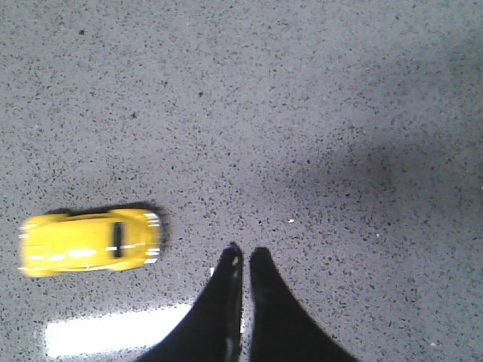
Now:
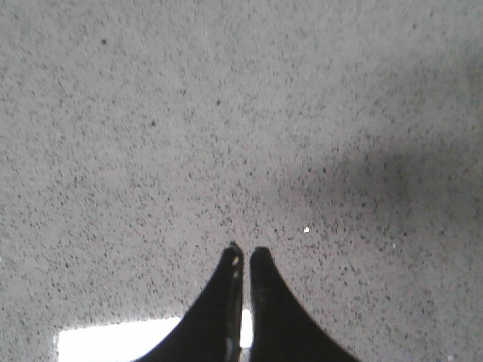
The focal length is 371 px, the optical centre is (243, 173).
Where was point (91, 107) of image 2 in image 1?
[69, 99]
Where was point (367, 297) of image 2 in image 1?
[351, 287]
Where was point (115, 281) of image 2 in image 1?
[97, 274]
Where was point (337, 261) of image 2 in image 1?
[321, 252]
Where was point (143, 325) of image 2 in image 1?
[126, 319]
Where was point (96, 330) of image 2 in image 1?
[78, 324]
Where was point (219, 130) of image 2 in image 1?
[202, 121]
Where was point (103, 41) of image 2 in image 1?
[81, 31]
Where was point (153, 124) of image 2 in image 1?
[133, 115]
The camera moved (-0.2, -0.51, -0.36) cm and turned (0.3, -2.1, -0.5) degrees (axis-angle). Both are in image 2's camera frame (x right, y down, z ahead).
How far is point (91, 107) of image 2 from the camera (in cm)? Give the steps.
Same point in image 1: (69, 99)
Lens distortion: small
With the camera's turn undone = (69, 99) rotated by (-0.3, 2.1, 0.5) degrees = (86, 101)
Parallax in y = 101 − 107 = -6 px, too small to triangulate
Depth ≈ 34.0 cm
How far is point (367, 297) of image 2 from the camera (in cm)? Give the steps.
Same point in image 1: (351, 287)
Lens distortion: small
With the camera's turn undone = (351, 287) rotated by (-0.3, 2.1, 0.5) degrees = (365, 291)
Parallax in y = 291 − 297 = -6 px, too small to triangulate
Depth ≈ 28.0 cm
